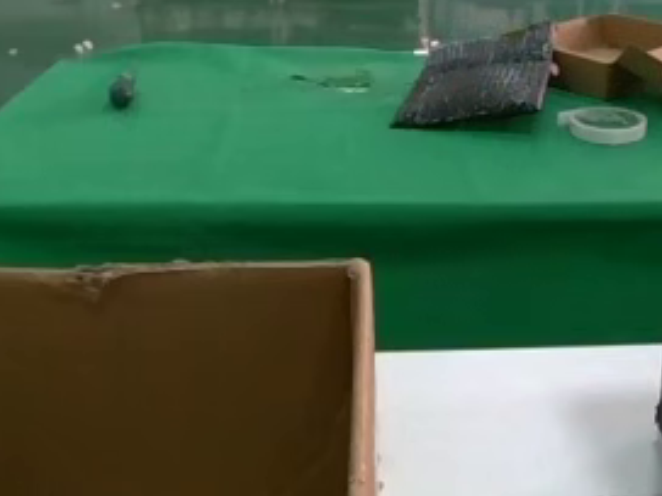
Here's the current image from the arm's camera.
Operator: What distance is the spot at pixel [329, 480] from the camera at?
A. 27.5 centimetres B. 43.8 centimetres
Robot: B
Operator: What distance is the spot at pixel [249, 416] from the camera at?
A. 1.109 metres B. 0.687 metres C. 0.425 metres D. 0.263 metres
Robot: C
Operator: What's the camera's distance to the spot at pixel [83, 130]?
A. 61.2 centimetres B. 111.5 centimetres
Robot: B
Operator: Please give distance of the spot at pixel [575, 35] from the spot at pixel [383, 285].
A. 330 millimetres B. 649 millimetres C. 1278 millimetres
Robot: B
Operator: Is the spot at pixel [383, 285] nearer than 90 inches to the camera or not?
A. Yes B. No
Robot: A
